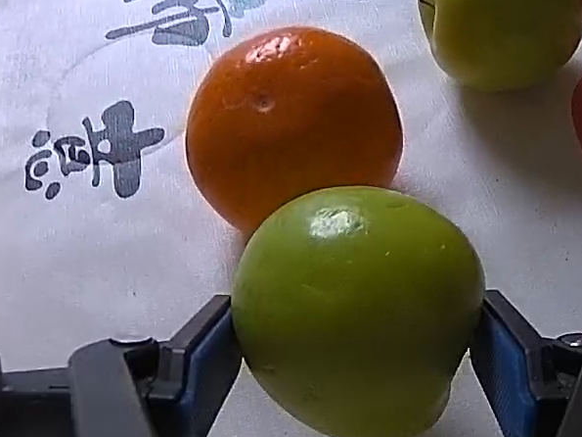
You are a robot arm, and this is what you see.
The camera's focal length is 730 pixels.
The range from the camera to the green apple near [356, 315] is 12 cm.
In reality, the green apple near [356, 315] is 4 cm wide.
